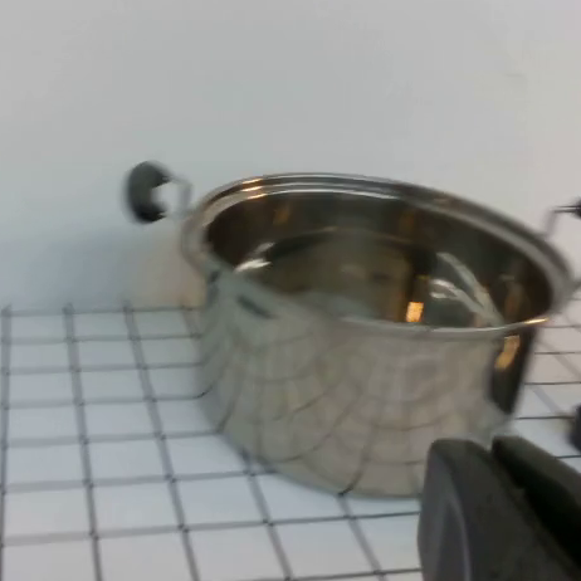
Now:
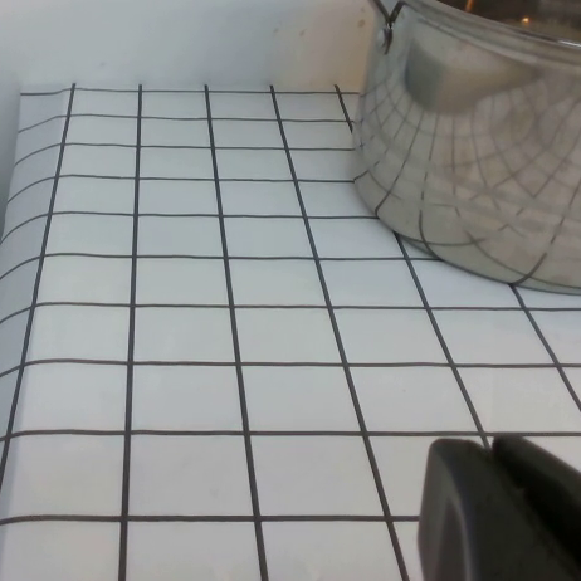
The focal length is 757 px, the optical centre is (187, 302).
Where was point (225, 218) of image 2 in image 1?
[88, 443]
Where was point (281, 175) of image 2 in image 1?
[137, 394]
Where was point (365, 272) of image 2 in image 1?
[213, 490]
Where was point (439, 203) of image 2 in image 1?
[270, 426]
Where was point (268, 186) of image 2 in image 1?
[126, 406]
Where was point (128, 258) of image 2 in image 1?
out of view
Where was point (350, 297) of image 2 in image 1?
[203, 515]
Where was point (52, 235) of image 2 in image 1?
out of view
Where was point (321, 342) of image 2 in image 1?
[177, 567]
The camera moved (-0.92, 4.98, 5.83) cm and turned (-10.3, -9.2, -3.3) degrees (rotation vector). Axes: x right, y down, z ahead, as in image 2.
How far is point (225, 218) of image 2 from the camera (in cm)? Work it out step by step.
In image 1: (88, 443)
Lens distortion: small
Without the rotation = (88, 443) rotated by (10.3, 9.2, 3.3) degrees = (207, 302)
Disparity in y = 302 - 218 = 84 px
Pixels from centre = 302 - 302 = 0 px
Depth = (focal length · move down - pixels from centre · move ahead) / disparity = (757 · 4.98 - 0 · 5.83) / 84 = (3769.86 - 0) / 84 = 3769.86 / 84 = 44.9 cm
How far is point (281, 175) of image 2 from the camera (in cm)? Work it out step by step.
In image 1: (137, 394)
Lens distortion: small
Without the rotation = (137, 394) rotated by (10.3, 9.2, 3.3) degrees = (258, 258)
Disparity in y = 258 - 175 = 83 px
Pixels from centre = 258 - 302 = -44 px
Depth = (focal length · move down - pixels from centre · move ahead) / disparity = (757 · 4.98 - (-44) · 5.83) / 83 = (3769.86 - (-256.52)) / 83 = 4026.38 / 83 = 48.5 cm
